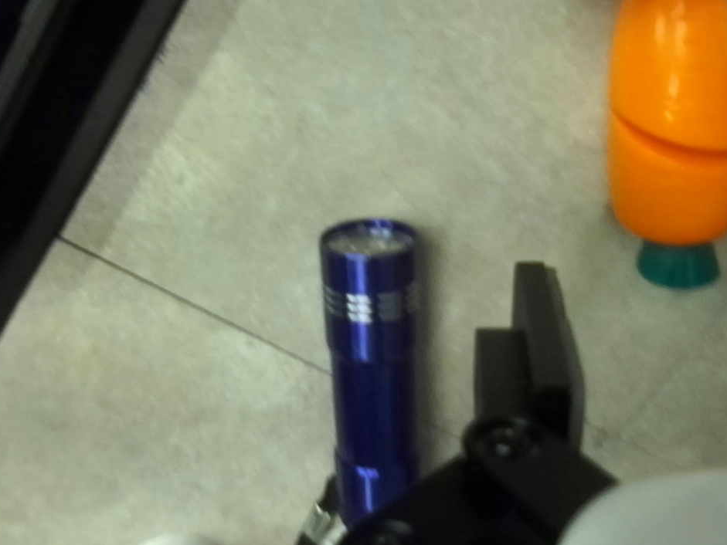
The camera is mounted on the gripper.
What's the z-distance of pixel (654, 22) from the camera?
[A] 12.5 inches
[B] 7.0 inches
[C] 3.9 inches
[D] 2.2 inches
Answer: B
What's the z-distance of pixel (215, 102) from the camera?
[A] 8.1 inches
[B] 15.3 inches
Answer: A
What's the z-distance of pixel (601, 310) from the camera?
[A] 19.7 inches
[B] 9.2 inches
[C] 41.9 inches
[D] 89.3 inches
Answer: B
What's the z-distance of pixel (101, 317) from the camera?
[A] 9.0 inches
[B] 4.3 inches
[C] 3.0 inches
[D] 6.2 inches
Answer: A
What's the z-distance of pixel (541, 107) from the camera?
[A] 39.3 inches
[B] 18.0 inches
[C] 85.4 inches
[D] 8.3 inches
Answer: D
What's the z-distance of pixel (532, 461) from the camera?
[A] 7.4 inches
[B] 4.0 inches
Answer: B
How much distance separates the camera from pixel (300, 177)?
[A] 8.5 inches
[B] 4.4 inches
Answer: A
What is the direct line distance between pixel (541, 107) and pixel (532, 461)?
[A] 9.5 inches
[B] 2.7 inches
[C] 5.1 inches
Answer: C
